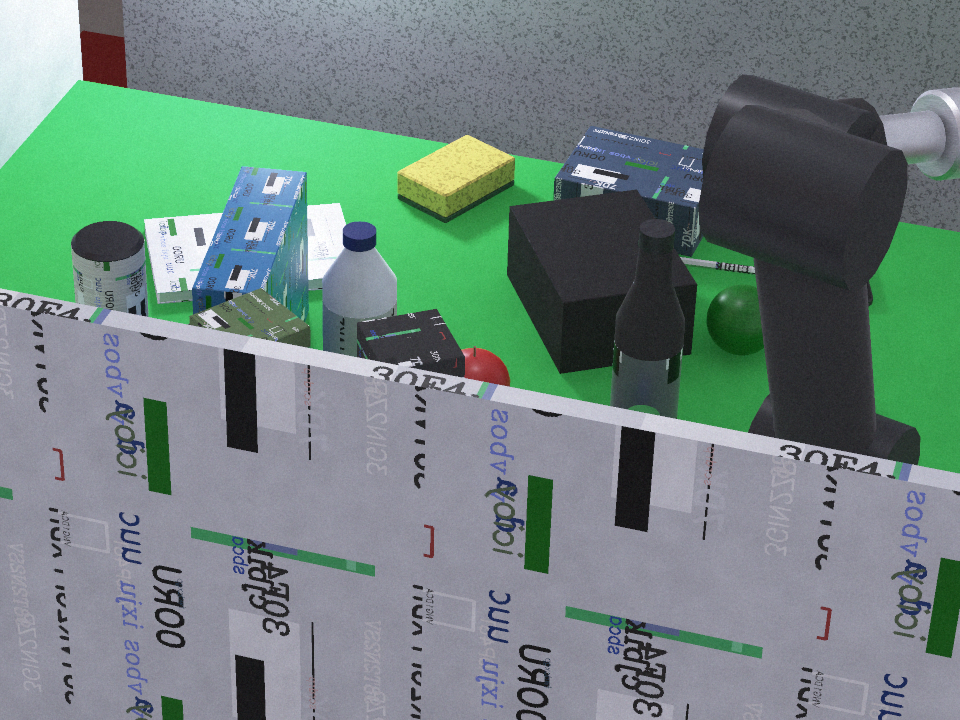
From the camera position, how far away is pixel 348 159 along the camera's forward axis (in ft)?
9.022

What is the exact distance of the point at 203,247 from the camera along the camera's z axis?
2.580m

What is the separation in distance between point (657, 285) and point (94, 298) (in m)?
0.524

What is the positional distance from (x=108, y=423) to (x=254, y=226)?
1.410 ft

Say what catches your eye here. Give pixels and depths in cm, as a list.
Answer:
- ball (736, 320): 243.1 cm
- box (583, 273): 243.6 cm

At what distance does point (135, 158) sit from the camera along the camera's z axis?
2.741 m

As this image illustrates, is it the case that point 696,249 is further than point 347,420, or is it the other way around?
point 696,249

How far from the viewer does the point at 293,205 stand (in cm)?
237.8

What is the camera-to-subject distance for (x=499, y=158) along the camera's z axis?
8.837 feet

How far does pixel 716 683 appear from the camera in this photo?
1.927m

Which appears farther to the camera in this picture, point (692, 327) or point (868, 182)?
point (692, 327)

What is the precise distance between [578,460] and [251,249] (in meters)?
0.565

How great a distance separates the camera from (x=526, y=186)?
8.906 ft

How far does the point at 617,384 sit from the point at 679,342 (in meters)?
0.069

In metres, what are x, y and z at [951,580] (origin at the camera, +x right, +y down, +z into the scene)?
(0.325, 0.152, 1.814)

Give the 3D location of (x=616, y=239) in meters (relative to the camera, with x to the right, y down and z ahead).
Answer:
(0.129, -0.114, 2.485)

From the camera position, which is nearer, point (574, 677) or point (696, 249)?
point (574, 677)

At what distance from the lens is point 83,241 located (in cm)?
238.2
